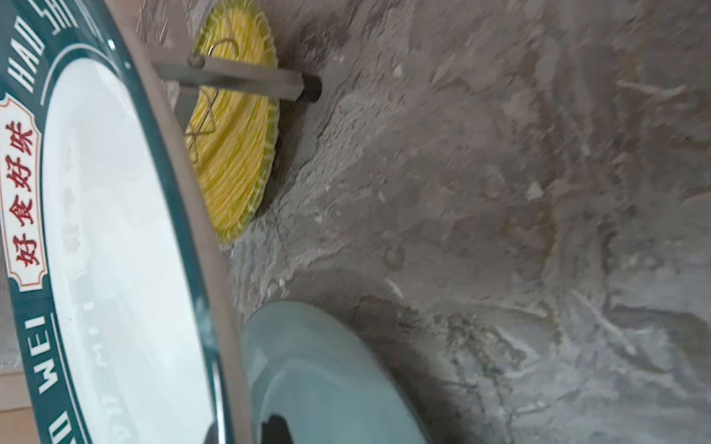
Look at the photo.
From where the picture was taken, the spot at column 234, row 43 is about 0.344m away.
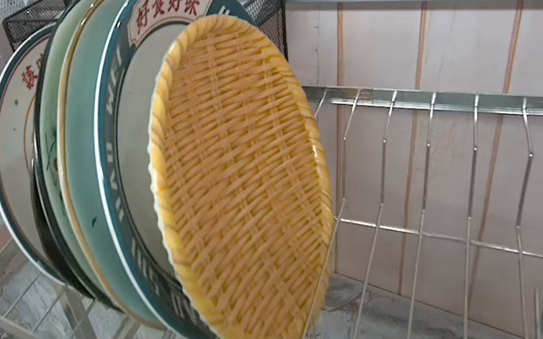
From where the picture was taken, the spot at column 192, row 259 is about 0.206m away.
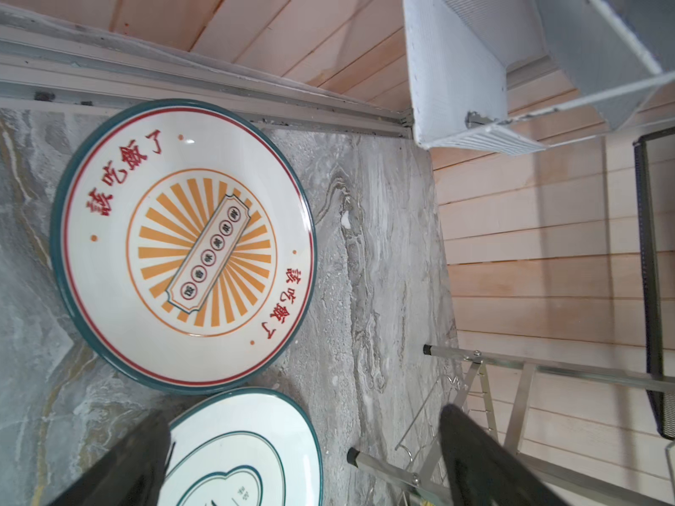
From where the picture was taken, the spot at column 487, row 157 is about 0.560m away.
